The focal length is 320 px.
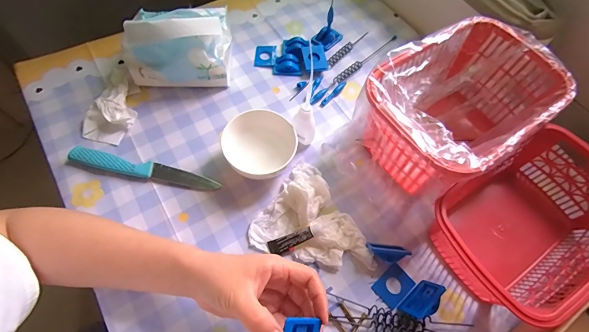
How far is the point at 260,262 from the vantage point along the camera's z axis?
0.903ft

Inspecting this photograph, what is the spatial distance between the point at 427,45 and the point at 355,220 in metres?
0.224

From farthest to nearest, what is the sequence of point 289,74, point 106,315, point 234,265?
point 289,74 > point 106,315 > point 234,265

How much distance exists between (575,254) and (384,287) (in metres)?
0.214

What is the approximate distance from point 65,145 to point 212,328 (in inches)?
11.57

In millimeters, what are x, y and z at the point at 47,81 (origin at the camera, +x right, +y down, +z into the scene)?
(-348, -119, 446)

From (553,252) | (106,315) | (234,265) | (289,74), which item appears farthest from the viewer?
(289,74)

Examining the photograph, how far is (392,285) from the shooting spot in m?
0.355

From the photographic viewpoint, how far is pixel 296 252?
1.176ft

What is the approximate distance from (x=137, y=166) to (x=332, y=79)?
0.299 meters

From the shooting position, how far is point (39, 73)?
45.5cm

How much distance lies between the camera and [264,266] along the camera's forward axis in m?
0.274

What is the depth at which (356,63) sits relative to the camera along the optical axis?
0.491m

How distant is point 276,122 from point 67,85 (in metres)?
0.306

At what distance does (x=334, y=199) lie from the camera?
0.396 metres

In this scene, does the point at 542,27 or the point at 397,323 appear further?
the point at 542,27

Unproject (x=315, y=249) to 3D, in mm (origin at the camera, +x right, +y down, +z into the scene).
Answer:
(24, 94, 359)

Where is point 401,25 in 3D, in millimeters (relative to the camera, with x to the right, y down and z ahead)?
(187, -244, 551)

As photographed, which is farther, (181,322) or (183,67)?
(183,67)

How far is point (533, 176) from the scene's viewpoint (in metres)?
0.418

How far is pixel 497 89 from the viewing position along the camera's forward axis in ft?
1.428

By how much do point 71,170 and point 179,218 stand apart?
15.2cm

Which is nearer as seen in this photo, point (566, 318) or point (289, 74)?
point (566, 318)
